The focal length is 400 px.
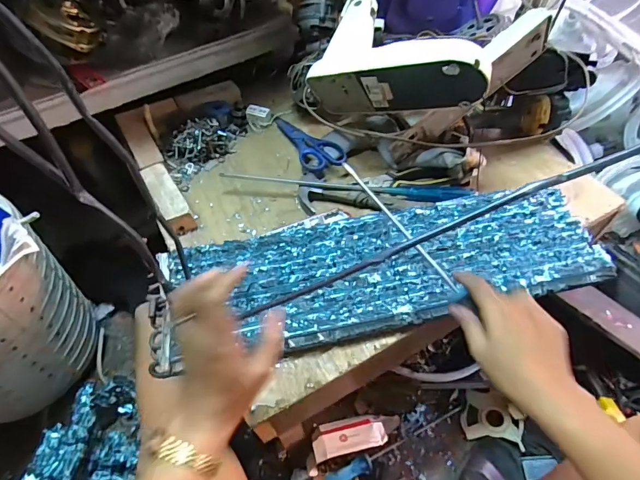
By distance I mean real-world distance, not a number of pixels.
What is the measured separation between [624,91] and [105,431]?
1.083m

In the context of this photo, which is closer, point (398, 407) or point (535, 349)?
point (535, 349)

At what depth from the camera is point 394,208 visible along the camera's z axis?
1.952 feet

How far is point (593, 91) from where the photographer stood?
0.720 m

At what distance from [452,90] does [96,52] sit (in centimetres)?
62.0

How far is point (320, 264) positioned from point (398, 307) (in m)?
0.115

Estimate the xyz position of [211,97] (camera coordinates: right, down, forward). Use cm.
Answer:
(-19.4, -25.5, 72.5)

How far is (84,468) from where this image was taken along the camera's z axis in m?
0.673

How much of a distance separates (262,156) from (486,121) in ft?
1.263

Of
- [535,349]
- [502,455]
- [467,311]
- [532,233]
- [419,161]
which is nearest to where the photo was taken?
[535,349]

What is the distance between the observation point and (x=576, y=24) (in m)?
0.761

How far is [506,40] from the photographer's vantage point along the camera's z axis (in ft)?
1.825

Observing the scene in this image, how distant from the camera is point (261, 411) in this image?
455 mm

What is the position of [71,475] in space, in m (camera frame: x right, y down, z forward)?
(-0.385, 0.364, 0.626)

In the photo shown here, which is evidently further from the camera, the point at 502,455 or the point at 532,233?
the point at 502,455

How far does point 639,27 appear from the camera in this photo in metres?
0.737

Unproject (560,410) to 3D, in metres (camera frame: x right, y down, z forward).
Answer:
(0.193, 0.136, 0.324)

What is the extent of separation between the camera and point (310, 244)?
1.828ft

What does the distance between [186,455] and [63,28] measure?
63.8 centimetres

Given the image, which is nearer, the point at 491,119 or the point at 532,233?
the point at 532,233

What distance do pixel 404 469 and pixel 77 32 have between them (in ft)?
2.926

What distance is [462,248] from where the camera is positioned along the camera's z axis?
0.553 meters

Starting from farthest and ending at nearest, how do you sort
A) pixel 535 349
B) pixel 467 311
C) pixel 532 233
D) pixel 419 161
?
pixel 419 161
pixel 532 233
pixel 467 311
pixel 535 349
